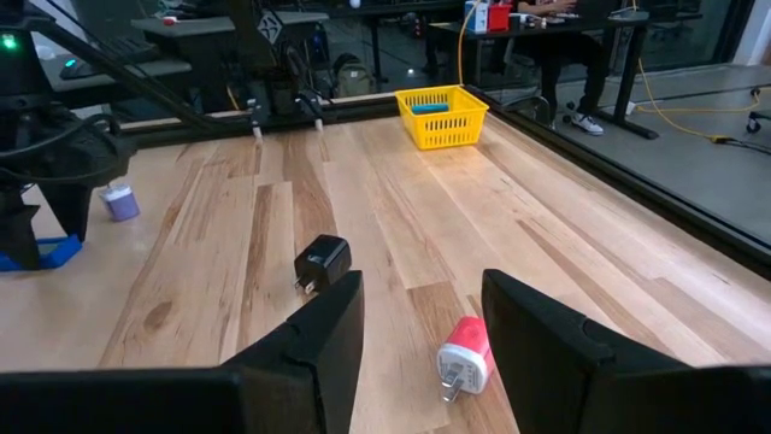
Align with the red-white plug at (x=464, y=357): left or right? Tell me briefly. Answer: Right, no doubt.
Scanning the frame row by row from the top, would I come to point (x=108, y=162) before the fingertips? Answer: Yes.
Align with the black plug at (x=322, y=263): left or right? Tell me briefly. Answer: Left, no doubt.
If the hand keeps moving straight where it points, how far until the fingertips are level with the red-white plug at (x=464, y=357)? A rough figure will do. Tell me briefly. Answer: Roughly 3 in.
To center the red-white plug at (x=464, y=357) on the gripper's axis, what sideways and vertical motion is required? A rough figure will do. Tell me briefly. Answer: You'd move 1 in to the right and 4 in down.
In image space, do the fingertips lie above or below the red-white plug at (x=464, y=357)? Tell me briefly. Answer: In the picture, the fingertips are above the red-white plug at (x=464, y=357).
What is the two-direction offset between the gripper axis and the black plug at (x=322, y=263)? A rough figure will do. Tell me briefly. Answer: It's 3 in to the left and 3 in down.
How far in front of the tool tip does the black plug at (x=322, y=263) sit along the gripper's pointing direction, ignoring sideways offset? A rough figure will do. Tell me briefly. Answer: That'd be 7 in.
